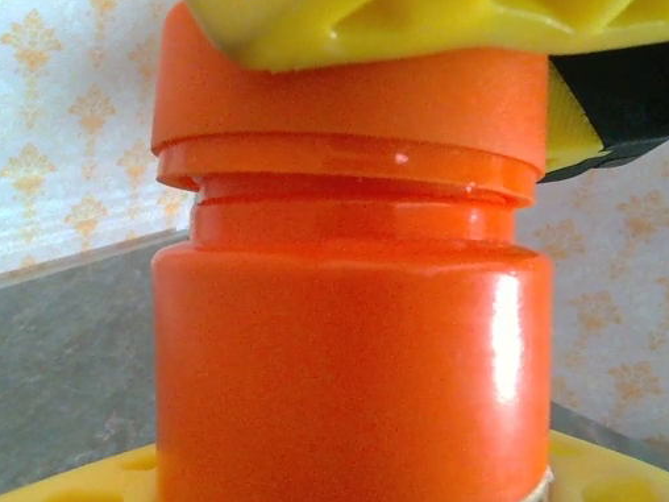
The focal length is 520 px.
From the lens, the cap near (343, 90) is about 51 mm away.
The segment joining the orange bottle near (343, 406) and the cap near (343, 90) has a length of 31 mm.
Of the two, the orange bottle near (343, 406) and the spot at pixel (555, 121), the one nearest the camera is the orange bottle near (343, 406).
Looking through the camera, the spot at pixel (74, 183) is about 591 mm away.
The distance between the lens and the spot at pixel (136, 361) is 459 mm.
